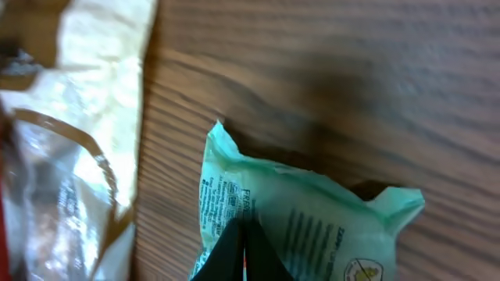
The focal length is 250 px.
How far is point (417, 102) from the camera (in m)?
0.089
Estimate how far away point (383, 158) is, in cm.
9.4
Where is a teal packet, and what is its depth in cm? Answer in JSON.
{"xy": [332, 231], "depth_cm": 8.7}
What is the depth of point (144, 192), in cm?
13.2
